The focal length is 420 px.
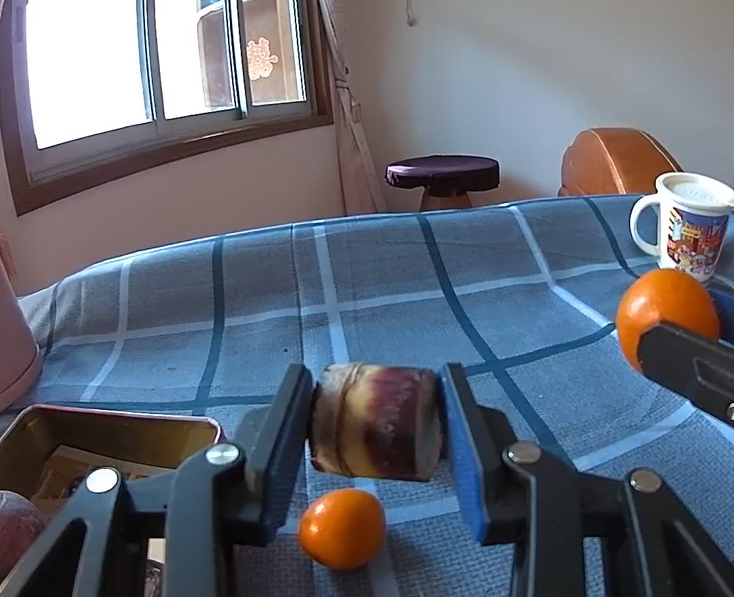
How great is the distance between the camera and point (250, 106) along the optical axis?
1.69 metres

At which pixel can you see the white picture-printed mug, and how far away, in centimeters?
(687,230), 31.8 centimeters

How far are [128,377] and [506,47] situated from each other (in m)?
2.48

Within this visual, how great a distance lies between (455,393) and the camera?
10.3cm

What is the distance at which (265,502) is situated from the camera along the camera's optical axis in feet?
0.24

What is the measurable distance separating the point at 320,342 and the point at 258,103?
1.77 meters

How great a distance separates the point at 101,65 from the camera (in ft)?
3.25

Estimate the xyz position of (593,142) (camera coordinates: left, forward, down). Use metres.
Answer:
(-0.840, 1.283, -0.564)

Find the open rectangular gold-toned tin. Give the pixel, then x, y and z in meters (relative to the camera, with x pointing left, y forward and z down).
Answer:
[48, 424], at (0.203, 0.196, 0.084)

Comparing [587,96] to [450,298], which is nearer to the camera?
[450,298]

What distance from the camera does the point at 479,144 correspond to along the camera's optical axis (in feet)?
7.64

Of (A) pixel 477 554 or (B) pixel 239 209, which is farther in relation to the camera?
(B) pixel 239 209

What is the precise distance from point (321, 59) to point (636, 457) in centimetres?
240.8

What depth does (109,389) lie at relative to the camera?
0.28 metres

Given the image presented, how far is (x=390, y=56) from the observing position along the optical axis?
88.17 inches

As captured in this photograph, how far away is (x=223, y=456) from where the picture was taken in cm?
7.8

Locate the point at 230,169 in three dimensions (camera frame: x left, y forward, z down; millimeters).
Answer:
(554, 1544, -514)

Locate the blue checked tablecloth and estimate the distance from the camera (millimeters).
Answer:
(453,281), 376 millimeters

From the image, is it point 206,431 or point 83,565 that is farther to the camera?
point 206,431

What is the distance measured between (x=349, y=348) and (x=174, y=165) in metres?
1.26
